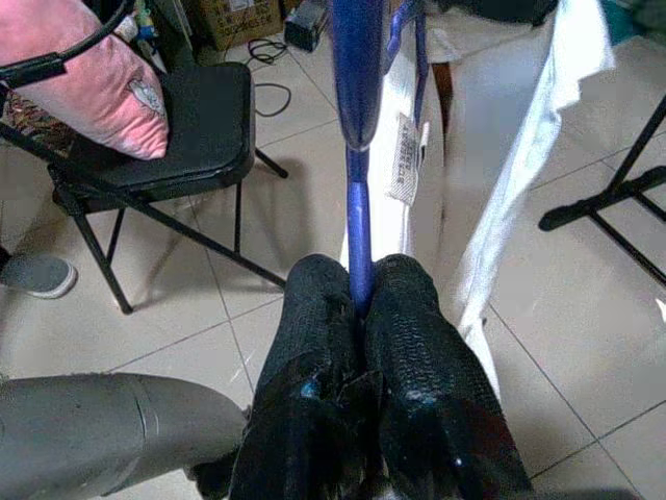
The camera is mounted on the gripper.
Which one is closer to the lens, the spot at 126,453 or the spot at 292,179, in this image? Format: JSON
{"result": "spot at 126,453"}
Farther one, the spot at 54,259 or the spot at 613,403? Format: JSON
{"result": "spot at 54,259"}
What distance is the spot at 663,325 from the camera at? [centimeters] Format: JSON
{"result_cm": 85.7}
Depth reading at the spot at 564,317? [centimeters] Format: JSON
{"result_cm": 88.5}
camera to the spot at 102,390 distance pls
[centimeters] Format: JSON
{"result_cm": 32.4}
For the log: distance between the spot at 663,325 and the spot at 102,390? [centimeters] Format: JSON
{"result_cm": 101.2}
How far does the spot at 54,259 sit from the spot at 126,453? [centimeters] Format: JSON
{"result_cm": 106.8}
